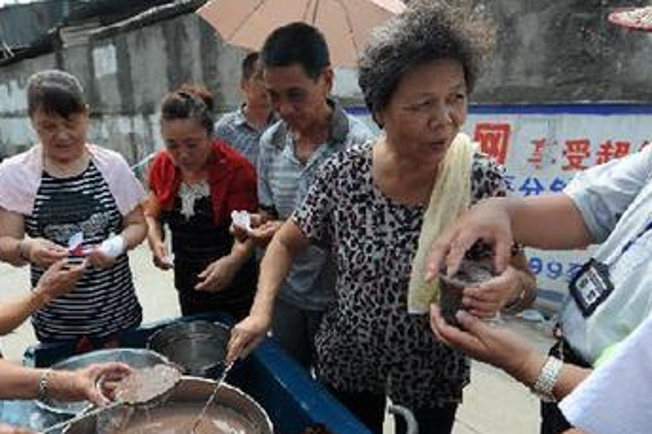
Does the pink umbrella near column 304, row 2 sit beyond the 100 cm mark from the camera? Yes.
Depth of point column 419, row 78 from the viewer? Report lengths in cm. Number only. 147.1
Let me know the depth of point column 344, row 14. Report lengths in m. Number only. 2.640
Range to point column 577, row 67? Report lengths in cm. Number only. 278.5
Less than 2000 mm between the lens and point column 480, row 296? Yes.
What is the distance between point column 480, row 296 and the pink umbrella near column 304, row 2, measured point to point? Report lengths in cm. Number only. 181.4
